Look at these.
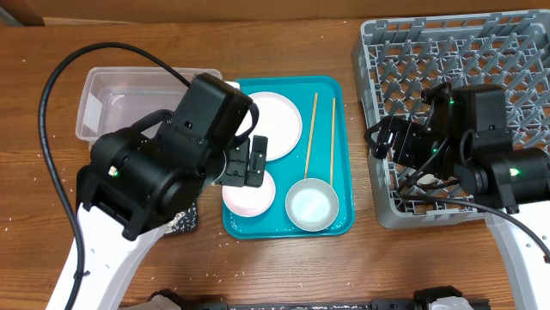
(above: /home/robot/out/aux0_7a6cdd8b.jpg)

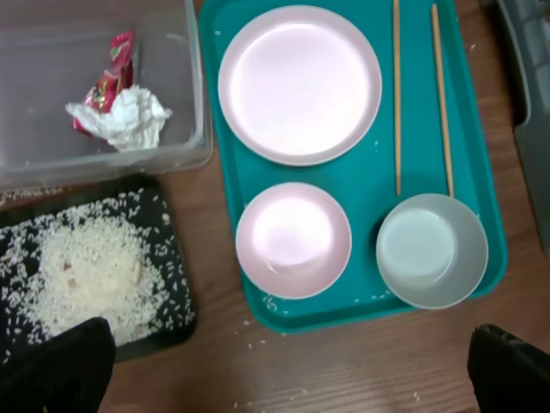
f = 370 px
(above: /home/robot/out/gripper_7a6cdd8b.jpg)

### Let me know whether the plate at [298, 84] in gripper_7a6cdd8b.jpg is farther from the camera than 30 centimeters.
yes

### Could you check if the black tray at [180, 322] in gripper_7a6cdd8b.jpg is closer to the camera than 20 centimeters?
no

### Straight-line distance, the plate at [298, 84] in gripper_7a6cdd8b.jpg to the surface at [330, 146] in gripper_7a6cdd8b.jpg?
That's roughly 8.3 centimeters.

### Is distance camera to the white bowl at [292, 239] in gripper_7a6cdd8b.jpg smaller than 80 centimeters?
yes

